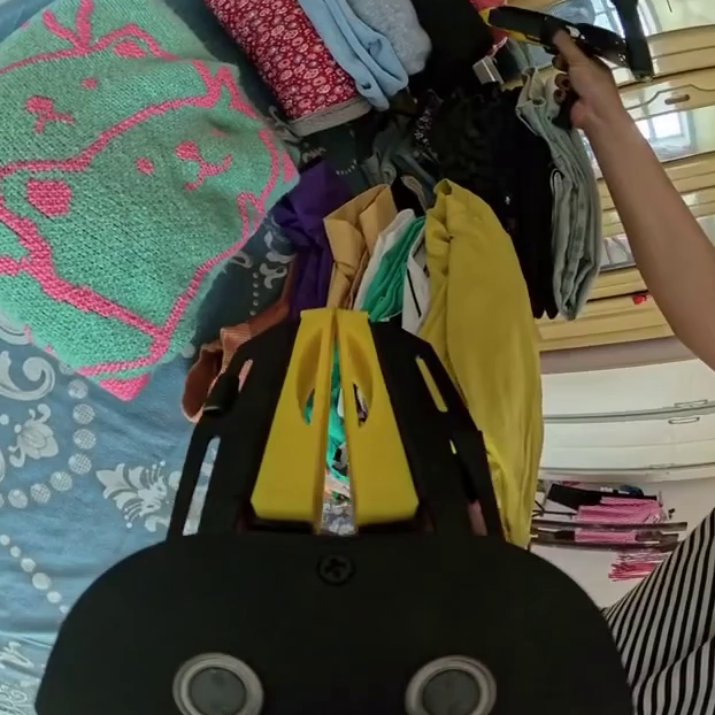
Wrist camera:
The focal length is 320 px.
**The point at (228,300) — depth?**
Approximately 19.7 inches.

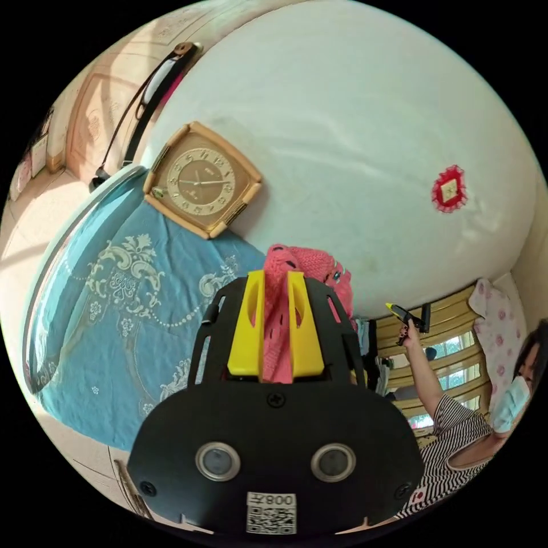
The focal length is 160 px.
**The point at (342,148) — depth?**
Approximately 15.1 inches.

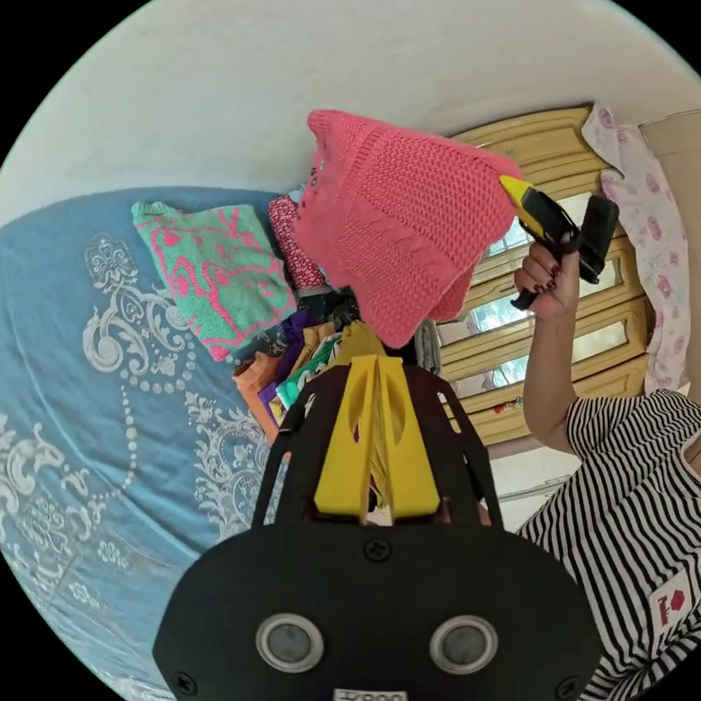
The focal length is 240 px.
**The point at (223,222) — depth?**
Approximately 30.7 inches.

